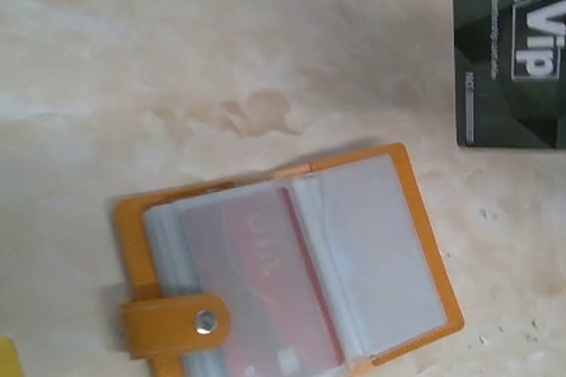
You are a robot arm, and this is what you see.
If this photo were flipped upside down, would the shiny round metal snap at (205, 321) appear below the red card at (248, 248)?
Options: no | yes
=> no
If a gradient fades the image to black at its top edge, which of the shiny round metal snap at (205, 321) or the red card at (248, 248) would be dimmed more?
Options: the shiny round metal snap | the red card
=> the red card
